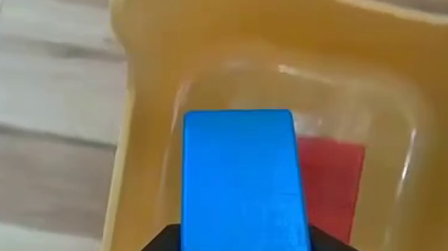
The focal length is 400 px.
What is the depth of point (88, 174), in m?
0.174
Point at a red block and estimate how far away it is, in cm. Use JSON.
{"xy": [332, 172], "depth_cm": 16.1}
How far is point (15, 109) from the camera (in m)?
0.168
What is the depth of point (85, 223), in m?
0.178
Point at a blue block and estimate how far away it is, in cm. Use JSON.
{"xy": [245, 232], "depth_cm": 9.0}
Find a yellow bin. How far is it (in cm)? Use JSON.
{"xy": [443, 100], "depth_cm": 15.4}
